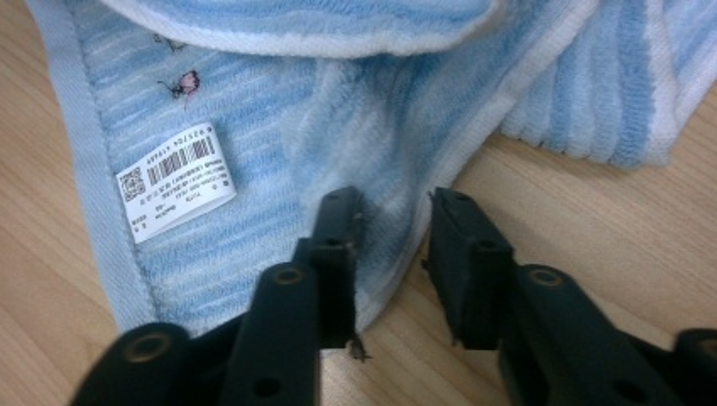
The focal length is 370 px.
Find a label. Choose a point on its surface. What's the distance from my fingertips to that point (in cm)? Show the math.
Where the fingertips would meet: pixel (386, 224), depth ≈ 11.2 cm
Label: pixel (173, 181), depth ≈ 12.6 cm
Forward = object depth - fingertip depth = 12.6 - 11.2 = 1.4 cm
Right of the fingertips ≈ -7.3 cm
Down from the fingertips ≈ -1.4 cm
Total distance = sqrt(forward^2 + right^2 + down^2) = sqrt(1.4^2 + (-7.3)^2 + (-1.4)^2) = 7.6 cm
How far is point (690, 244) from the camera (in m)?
0.110
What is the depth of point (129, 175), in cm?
12.9
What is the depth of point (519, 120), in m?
0.100
